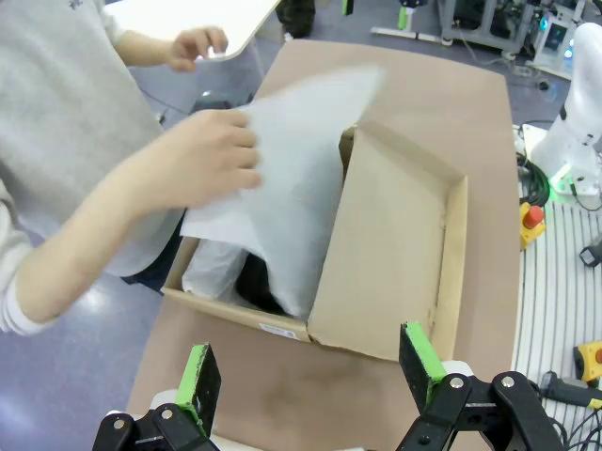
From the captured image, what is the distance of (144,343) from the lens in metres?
1.498

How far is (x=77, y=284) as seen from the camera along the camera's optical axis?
0.295 meters

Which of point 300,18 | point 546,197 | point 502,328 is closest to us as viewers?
point 502,328

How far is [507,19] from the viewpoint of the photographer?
179.7 cm

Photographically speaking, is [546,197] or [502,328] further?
[546,197]

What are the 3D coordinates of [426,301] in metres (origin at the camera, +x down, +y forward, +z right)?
(0.108, 0.497, 0.193)

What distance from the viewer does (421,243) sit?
0.519 meters

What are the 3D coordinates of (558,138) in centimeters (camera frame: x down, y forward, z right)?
(-21.4, 61.2, 59.4)

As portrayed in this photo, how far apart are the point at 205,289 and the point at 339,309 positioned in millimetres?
189

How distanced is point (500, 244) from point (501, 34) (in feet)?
7.259

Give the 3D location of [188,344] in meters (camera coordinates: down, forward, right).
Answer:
(0.188, 0.526, -0.187)

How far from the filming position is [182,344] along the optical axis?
52.7 cm

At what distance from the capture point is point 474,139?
641mm

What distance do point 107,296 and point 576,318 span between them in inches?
77.82

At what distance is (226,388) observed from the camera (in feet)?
1.611

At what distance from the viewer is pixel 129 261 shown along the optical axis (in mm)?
638

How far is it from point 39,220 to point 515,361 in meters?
0.895

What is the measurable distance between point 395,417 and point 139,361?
1424 mm

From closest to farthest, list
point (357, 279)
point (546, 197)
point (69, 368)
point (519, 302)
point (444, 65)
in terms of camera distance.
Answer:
point (357, 279) → point (519, 302) → point (546, 197) → point (444, 65) → point (69, 368)

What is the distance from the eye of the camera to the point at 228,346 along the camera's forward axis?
520mm

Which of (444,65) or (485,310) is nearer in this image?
(485,310)

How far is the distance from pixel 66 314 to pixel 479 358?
201.6 cm

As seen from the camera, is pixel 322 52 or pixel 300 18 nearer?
pixel 322 52
